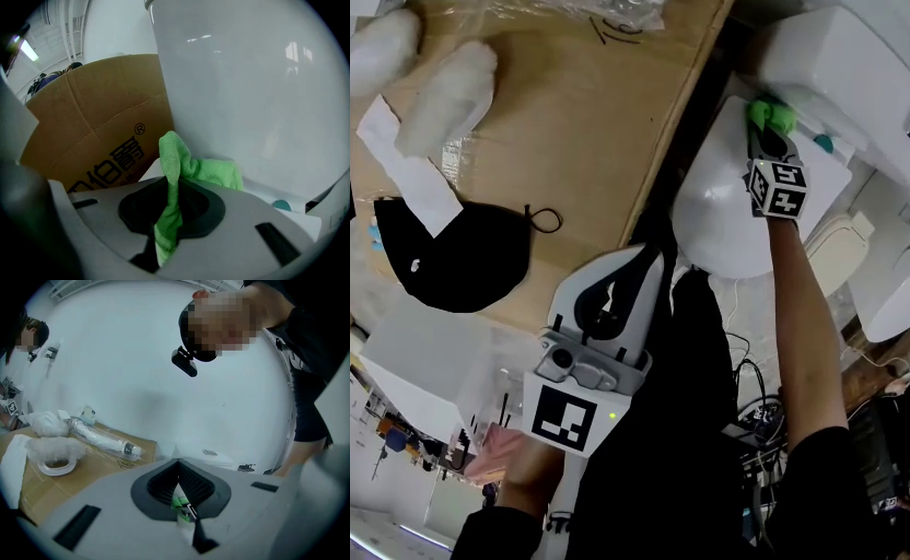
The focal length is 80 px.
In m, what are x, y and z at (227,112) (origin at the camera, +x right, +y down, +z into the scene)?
(0.060, -0.028, 0.082)

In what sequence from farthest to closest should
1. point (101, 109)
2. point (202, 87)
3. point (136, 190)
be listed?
point (101, 109), point (202, 87), point (136, 190)

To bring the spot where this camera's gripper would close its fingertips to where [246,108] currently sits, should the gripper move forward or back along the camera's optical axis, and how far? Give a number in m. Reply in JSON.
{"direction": "back", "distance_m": 0.042}

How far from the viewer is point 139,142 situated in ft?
0.753

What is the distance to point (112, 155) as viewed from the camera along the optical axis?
175mm

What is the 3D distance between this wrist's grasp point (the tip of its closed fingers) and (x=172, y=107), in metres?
0.108

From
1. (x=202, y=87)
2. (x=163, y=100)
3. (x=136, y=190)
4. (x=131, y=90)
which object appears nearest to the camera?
(x=136, y=190)

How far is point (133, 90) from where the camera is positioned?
0.171 meters

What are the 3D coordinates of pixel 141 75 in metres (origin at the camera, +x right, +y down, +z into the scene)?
(-0.080, -0.154, 0.169)

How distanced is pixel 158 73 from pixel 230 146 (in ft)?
0.828

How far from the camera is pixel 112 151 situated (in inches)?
6.88

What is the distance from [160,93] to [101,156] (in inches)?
9.22

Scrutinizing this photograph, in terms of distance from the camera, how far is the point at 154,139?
267 millimetres

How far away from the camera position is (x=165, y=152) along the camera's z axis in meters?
0.103

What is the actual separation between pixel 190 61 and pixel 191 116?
71 millimetres

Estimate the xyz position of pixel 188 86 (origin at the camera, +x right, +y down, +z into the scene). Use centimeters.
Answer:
(1.8, -6.5, 9.5)

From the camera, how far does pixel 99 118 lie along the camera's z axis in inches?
5.31

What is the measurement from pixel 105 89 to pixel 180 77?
0.151 m

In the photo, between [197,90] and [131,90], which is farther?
[131,90]

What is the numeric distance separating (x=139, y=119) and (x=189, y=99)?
15.6 cm

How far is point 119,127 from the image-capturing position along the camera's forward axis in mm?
176

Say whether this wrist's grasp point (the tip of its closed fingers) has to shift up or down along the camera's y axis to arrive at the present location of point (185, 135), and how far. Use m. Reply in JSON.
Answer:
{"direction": "up", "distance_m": 0.056}

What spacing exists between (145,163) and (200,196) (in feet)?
0.779

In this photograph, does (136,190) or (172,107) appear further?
(172,107)

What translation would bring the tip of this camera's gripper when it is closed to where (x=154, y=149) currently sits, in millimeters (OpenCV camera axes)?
(-60, -11, 174)

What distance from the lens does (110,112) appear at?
0.148 metres

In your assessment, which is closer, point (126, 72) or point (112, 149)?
point (126, 72)
